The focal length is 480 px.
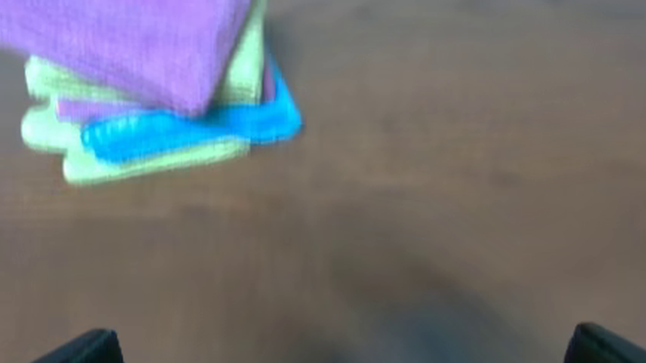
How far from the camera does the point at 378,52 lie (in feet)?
1.505

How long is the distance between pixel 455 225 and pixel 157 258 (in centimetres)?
19.7

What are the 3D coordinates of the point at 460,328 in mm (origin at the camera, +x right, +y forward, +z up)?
(78, 270, -83)

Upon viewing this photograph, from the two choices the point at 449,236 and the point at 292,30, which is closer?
the point at 449,236

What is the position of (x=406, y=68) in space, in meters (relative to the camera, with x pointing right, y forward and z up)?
(0.077, 0.437, 0.103)

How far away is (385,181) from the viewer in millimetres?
348

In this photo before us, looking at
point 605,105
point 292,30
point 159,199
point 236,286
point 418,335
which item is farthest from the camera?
point 292,30

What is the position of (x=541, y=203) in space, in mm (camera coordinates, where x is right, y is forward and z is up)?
(149, 324, -15)

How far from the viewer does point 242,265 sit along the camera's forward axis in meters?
0.309

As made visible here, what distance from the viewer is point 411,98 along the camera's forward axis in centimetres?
40.9

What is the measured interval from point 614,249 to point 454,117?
153mm

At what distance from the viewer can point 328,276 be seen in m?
0.299

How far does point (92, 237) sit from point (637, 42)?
496 millimetres

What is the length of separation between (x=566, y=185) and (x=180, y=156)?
0.918ft

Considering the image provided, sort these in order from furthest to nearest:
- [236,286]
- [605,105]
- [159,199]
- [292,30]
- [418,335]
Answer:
[292,30] > [605,105] > [159,199] > [236,286] > [418,335]

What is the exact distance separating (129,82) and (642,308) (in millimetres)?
330

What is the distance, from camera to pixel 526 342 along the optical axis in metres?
0.261

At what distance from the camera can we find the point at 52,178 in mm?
374

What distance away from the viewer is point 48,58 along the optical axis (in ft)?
0.962

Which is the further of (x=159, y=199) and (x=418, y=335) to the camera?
(x=159, y=199)

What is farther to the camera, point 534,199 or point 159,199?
point 159,199

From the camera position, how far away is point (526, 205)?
324 mm

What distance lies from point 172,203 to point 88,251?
63 millimetres
